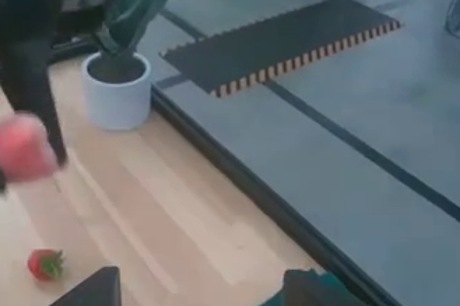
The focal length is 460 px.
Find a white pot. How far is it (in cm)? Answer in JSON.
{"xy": [116, 102], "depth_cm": 61.8}
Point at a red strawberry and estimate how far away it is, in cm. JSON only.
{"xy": [45, 260], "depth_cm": 46.3}
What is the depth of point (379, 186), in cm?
187.1
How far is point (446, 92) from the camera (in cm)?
236.1
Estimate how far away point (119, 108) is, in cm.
62.4
